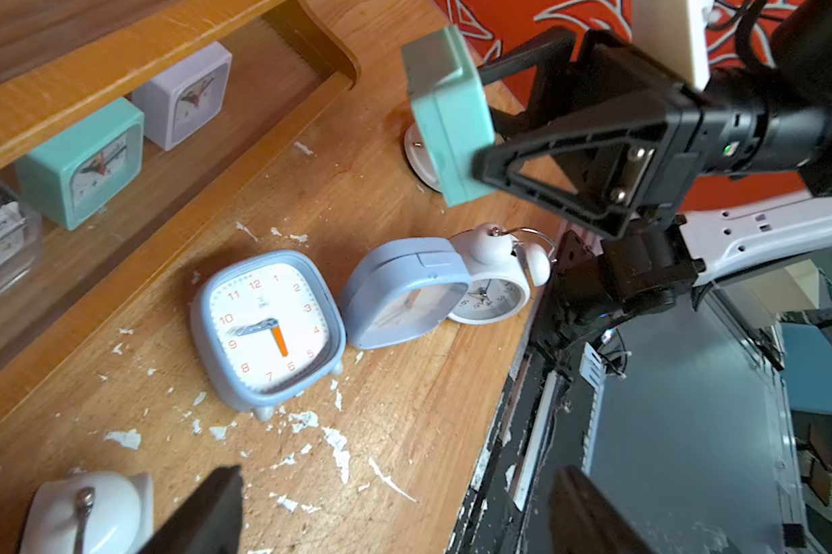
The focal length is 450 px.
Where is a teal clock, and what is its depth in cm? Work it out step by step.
Pixel: (444, 116)
Endpoints: (416, 125), (488, 106)
Apparent span = sqrt((488 - 416)**2 + (125 - 106)**2) = 74 px
Actual span ~ 3.2 cm
Depth = focal length * actual span / apparent span = 450 * 3.2 / 74 = 19.5 cm
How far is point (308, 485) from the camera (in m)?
0.308
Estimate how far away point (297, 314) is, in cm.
32.6
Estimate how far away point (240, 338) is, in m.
0.297
